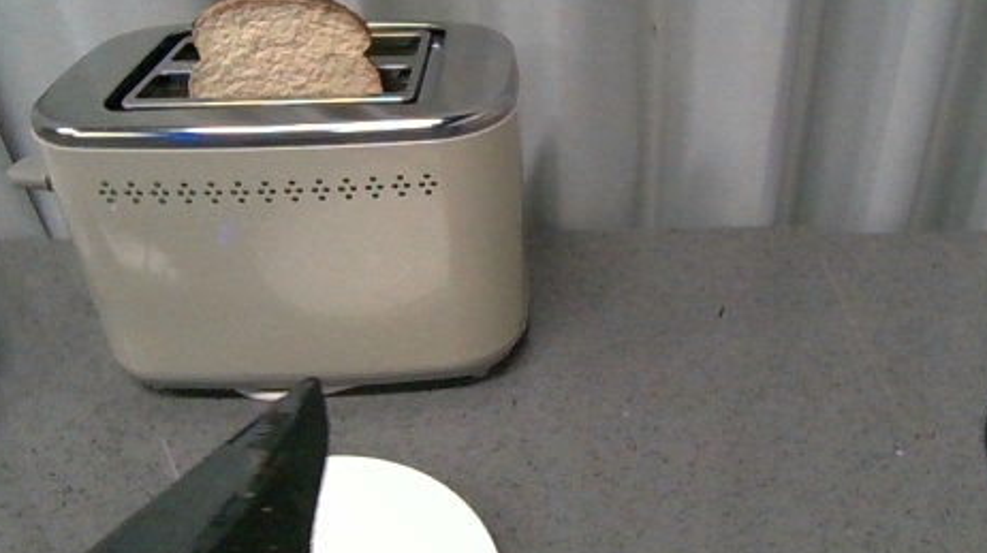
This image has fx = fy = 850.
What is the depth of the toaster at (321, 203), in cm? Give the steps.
True size ≈ 23.9 cm
Edge pixels: (64, 215), (521, 194)
Apparent size = sqrt((521 - 64)^2 + (215 - 194)^2) = 457 px
Depth = focal length * true size / apparent size = 850 * 23.9 / 457 = 44.5 cm
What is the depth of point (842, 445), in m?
0.473
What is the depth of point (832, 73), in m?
0.655
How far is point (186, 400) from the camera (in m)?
0.508
